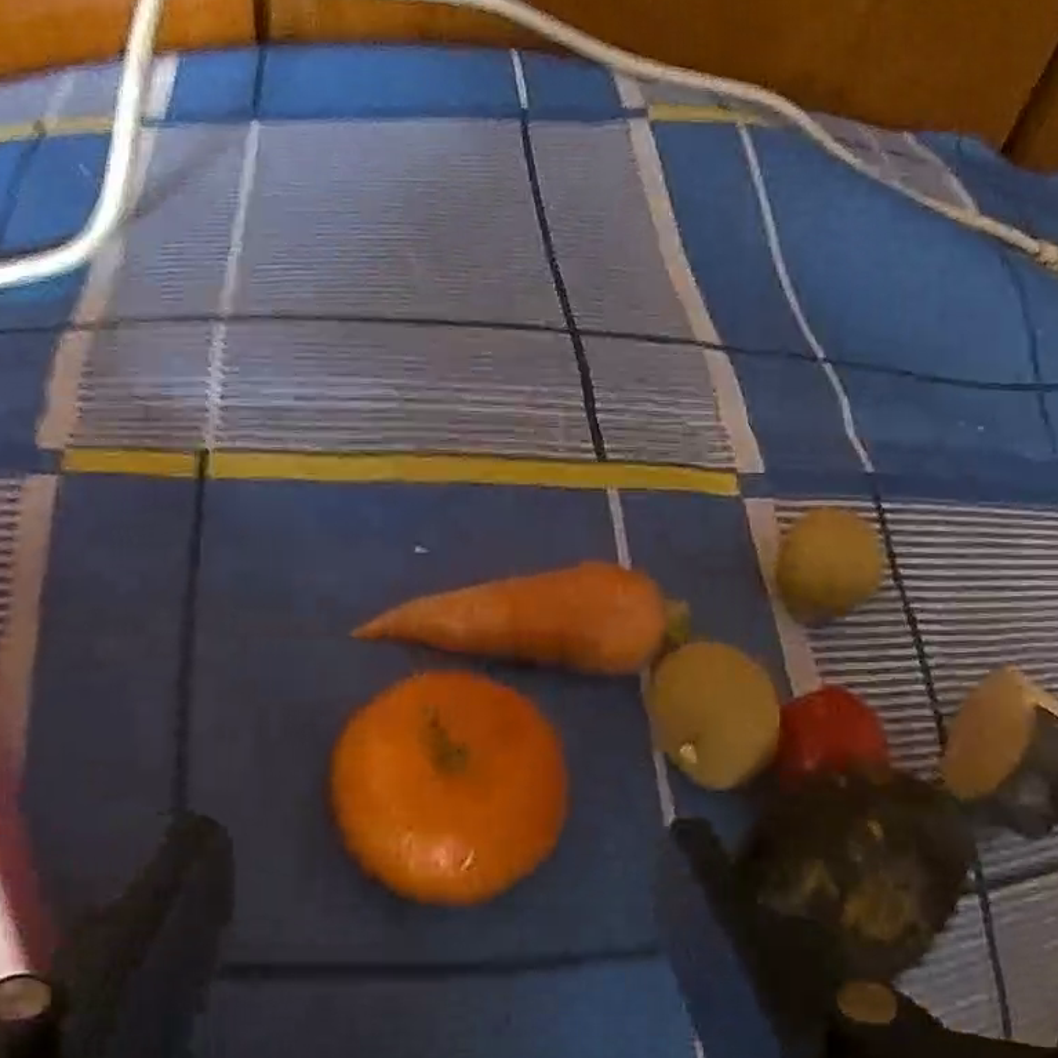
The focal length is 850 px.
Input: What width must the gripper clear to close on the orange at (450, 788)? No need to be exact. Say it as you would aloud.
Output: thirty-eight millimetres
Input: I'd like the distance from the camera to the orange at (450, 788). No need to be exact. Say it as you would aloud.
Output: one hundred twenty-six millimetres
